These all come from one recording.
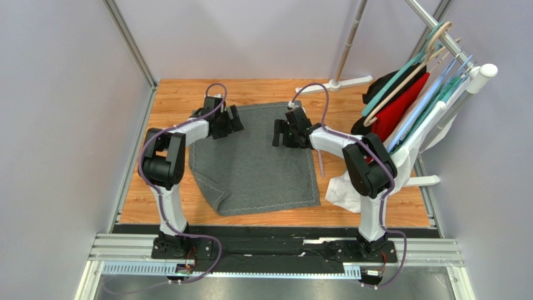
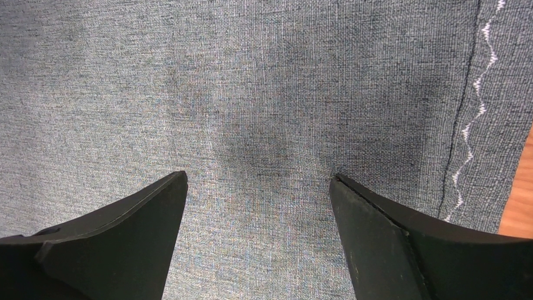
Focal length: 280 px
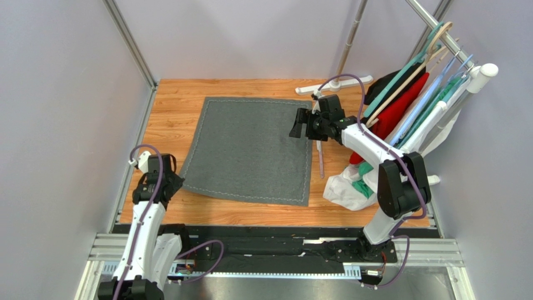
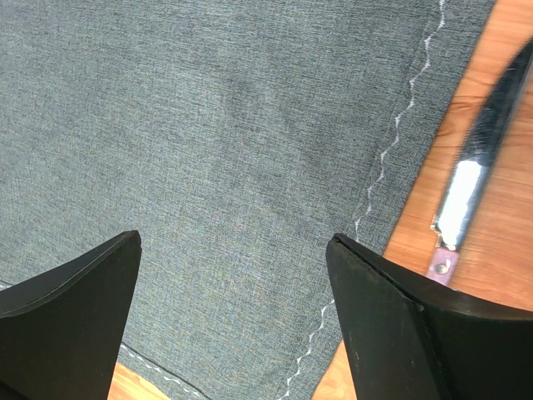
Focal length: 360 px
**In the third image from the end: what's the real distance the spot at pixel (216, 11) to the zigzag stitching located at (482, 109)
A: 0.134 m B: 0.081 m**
A: 0.134 m

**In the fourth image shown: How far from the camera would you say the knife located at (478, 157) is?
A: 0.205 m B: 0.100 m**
A: 0.205 m

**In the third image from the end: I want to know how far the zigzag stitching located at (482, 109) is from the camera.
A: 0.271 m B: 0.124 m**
B: 0.124 m

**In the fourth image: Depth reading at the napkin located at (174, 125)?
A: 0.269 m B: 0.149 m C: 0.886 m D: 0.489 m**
A: 0.269 m

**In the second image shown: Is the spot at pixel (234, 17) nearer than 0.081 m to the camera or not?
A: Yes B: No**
B: No

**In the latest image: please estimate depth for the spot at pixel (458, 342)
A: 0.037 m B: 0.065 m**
B: 0.065 m

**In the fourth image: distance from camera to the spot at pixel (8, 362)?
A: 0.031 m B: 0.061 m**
B: 0.061 m

